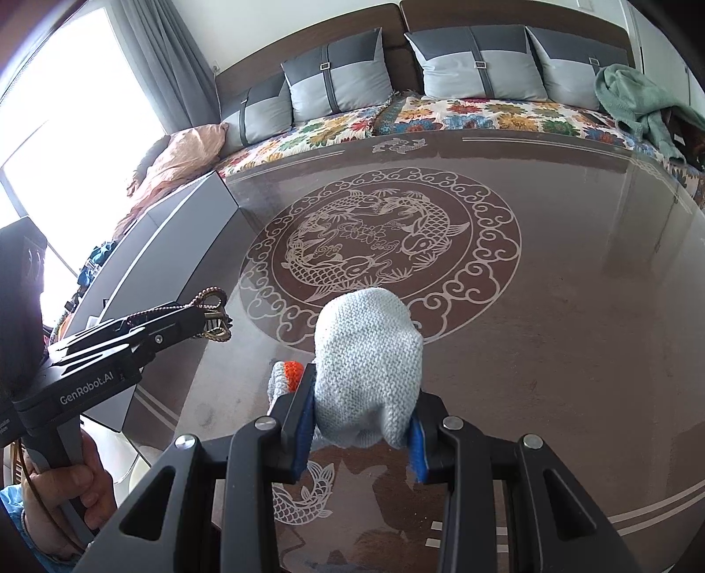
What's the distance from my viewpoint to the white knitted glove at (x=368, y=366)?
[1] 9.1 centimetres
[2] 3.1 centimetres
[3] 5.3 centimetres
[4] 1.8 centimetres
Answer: [1] 9.1 centimetres
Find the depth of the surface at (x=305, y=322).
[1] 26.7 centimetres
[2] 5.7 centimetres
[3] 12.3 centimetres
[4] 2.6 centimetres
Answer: [1] 26.7 centimetres
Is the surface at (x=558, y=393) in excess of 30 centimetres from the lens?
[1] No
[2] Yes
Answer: [1] No
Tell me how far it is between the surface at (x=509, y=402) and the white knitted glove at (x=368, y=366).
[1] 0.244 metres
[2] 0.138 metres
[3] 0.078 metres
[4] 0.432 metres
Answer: [2] 0.138 metres
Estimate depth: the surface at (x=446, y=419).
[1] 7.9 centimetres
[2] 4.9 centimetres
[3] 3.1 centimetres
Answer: [1] 7.9 centimetres
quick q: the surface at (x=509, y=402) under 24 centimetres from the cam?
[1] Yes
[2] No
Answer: [1] Yes
